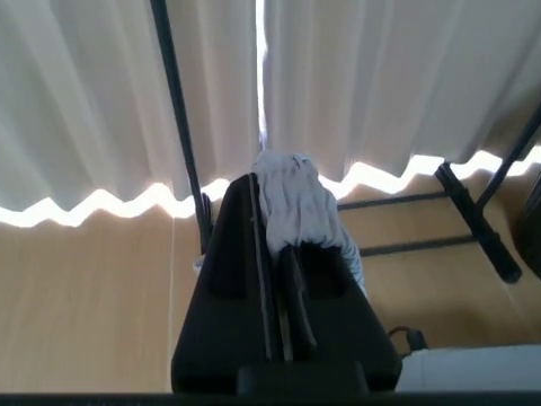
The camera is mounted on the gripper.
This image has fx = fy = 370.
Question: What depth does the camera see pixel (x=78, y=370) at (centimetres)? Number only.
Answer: 83.0

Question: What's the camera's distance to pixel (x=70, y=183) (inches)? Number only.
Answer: 40.3

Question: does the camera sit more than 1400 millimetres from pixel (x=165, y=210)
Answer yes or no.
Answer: no

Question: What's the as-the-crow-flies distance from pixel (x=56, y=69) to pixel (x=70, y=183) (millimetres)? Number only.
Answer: 382

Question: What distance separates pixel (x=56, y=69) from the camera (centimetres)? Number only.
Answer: 74.6

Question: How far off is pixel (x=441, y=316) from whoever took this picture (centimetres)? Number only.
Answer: 91.2

